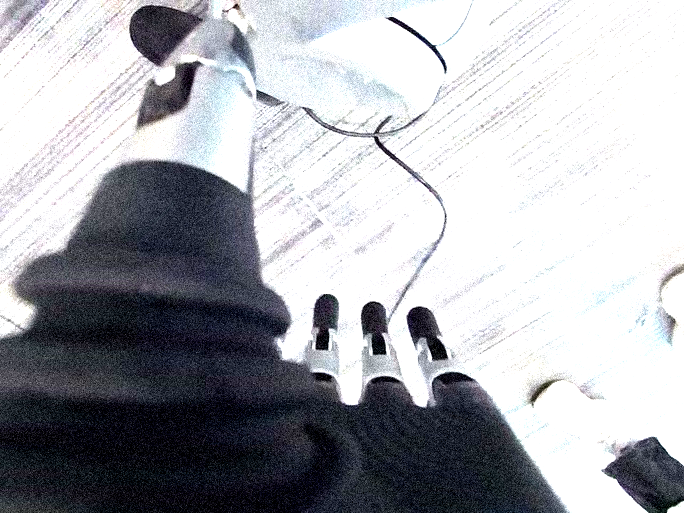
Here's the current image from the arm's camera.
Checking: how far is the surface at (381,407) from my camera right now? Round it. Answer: Approx. 6 cm
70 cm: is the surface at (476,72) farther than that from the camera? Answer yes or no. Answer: No
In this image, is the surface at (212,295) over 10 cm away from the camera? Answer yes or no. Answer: No
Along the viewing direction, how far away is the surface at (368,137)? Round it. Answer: Approx. 46 cm
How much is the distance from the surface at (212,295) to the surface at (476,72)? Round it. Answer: Approx. 51 cm
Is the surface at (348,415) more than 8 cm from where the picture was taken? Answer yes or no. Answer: No
